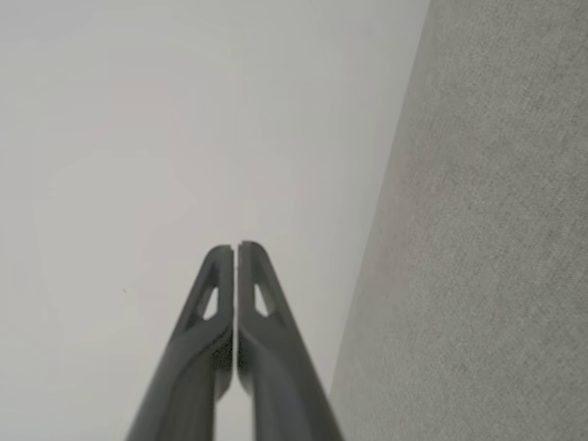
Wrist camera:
Operator: What is the distance between the camera and the spot at (63,80)?
[1] 51.2cm [2] 26.0cm
Robot: 1
Operator: What is the distance between the camera and the spot at (154,22)?
[1] 27.3cm [2] 49.8cm
Robot: 2
Operator: What is the distance between the camera and the spot at (90,32)?
[1] 29.9cm [2] 48.9cm
Robot: 2
